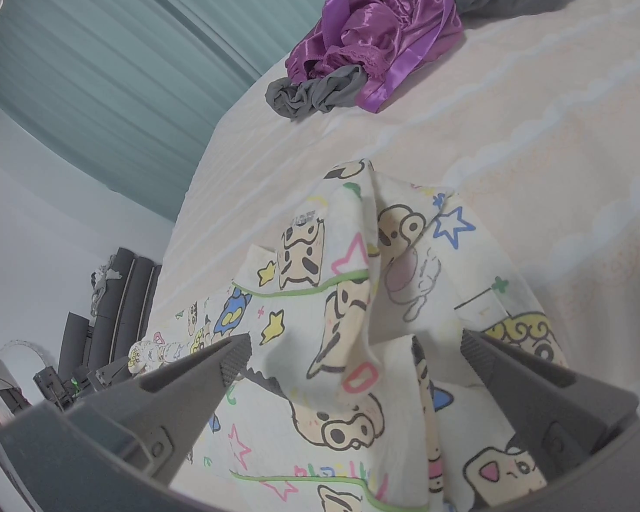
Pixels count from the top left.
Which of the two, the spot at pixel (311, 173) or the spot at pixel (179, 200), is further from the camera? The spot at pixel (179, 200)
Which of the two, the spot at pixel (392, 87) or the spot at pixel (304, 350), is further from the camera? The spot at pixel (392, 87)
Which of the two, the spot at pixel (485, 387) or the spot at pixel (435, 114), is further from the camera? The spot at pixel (435, 114)
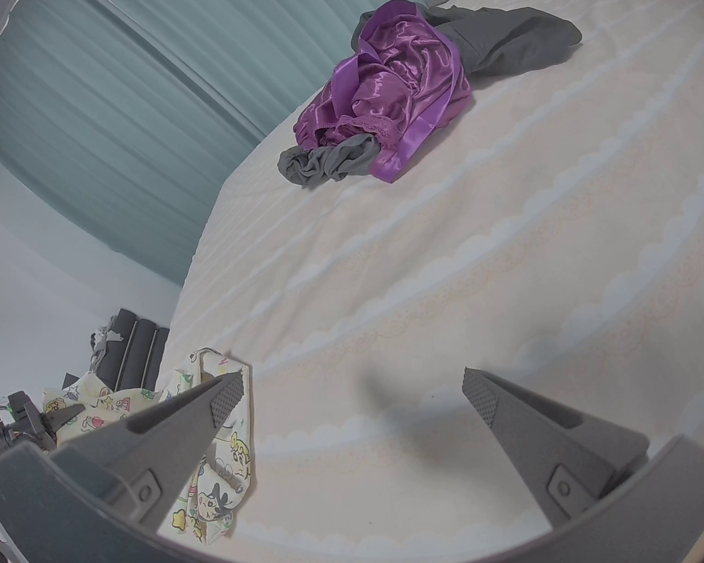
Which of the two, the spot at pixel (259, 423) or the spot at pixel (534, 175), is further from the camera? The spot at pixel (259, 423)
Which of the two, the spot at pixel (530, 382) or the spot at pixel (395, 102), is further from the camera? The spot at pixel (395, 102)
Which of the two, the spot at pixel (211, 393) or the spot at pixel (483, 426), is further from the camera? The spot at pixel (483, 426)
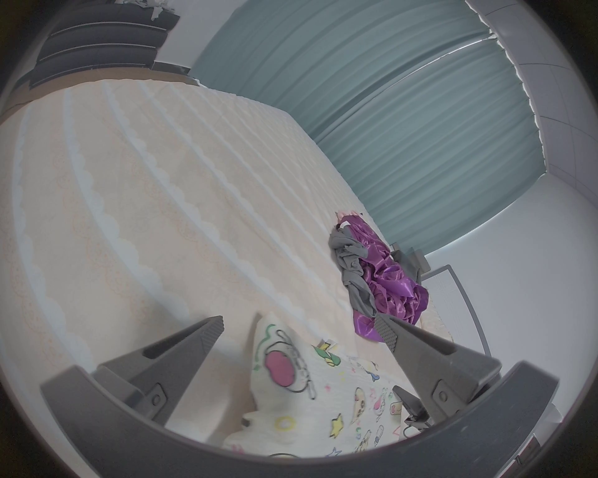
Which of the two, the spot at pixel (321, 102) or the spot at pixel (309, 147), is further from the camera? The spot at pixel (321, 102)
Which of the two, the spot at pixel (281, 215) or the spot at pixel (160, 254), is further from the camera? The spot at pixel (281, 215)
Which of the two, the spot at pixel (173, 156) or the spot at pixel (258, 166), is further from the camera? The spot at pixel (258, 166)
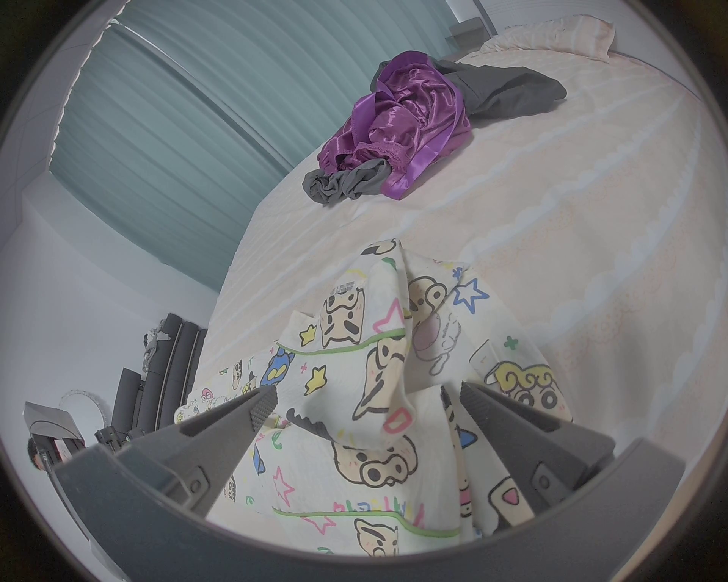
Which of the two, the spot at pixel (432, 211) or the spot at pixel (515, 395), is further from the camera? The spot at pixel (432, 211)
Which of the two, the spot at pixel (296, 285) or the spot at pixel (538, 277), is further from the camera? The spot at pixel (296, 285)
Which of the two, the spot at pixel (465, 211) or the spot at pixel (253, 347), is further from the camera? The spot at pixel (253, 347)
